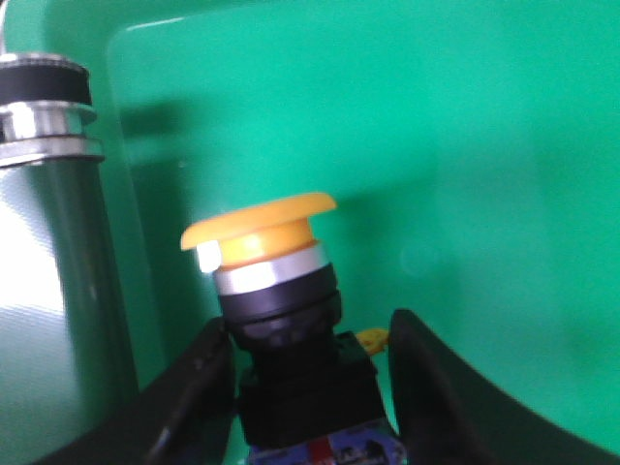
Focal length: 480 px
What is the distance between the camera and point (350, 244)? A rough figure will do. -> 0.20 meters.
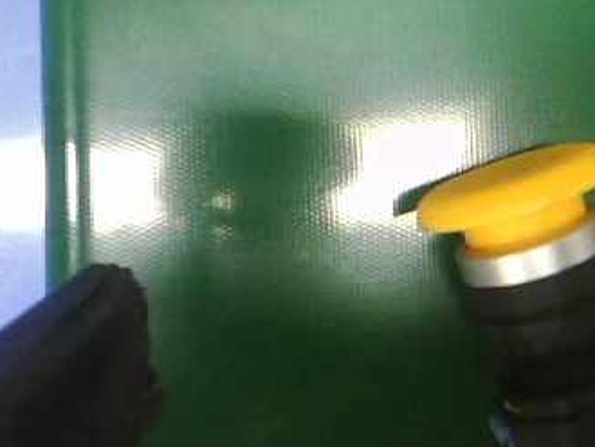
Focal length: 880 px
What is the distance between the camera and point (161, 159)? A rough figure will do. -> 0.18 meters.
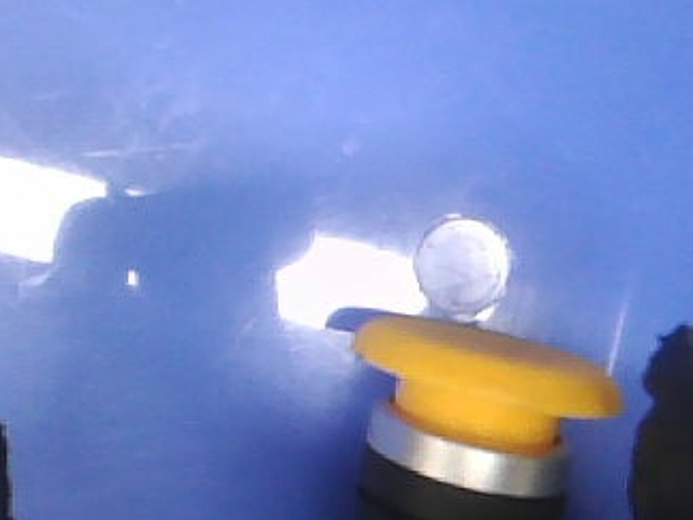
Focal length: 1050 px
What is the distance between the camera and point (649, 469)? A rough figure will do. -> 0.11 meters.
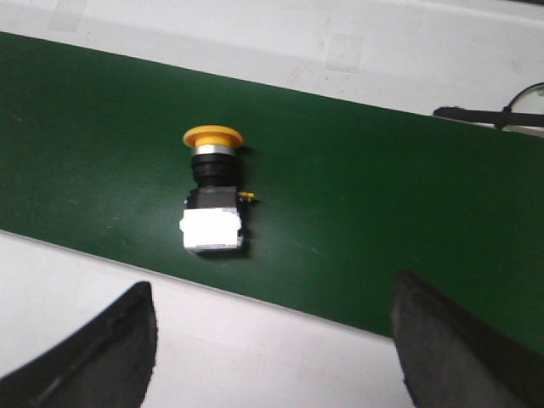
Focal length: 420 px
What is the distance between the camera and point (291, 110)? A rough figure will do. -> 0.30 meters.
